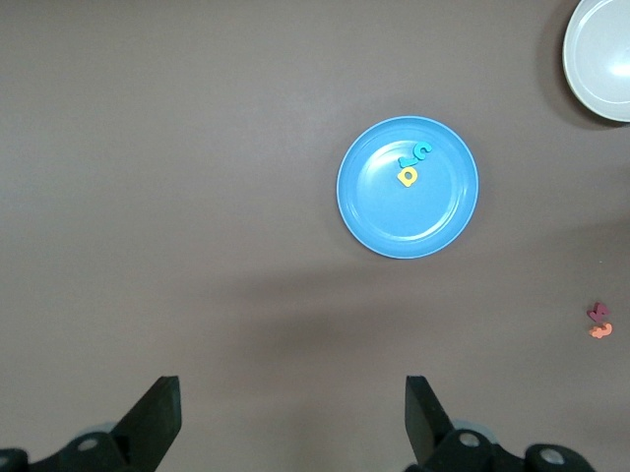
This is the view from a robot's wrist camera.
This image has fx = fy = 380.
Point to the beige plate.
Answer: (599,54)
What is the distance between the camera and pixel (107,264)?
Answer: About 56.6 cm
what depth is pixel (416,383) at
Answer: About 14.0 cm
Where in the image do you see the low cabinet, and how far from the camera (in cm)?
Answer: Can't see any low cabinet
